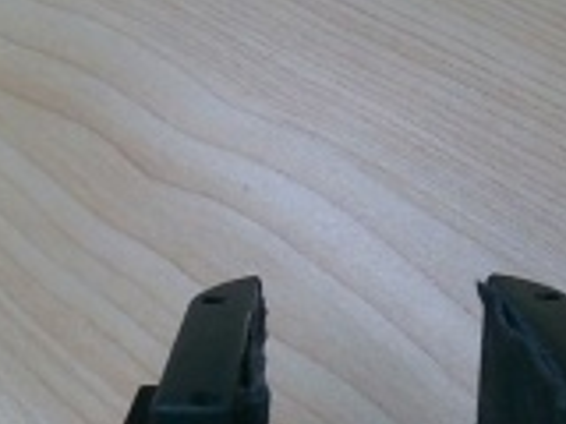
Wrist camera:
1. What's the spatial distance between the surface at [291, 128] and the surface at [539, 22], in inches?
Approx. 2.7 in
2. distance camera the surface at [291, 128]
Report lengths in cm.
Approx. 19.0 cm
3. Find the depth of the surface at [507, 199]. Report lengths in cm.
Approx. 16.9 cm
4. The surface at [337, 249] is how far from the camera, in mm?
Approx. 169 mm
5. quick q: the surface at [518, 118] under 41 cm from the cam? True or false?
True
